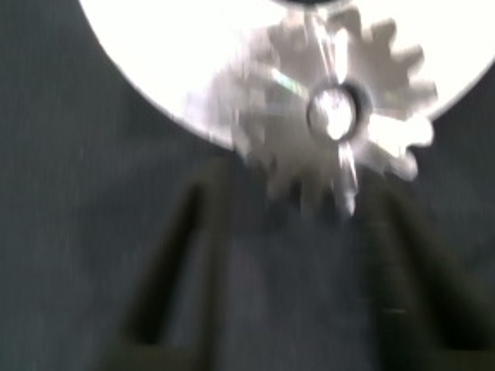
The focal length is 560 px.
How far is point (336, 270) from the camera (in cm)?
18.9
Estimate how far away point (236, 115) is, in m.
0.16
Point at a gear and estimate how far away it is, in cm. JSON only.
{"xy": [330, 117], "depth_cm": 15.1}
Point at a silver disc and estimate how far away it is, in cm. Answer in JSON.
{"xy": [181, 16], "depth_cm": 15.9}
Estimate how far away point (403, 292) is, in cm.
9.0
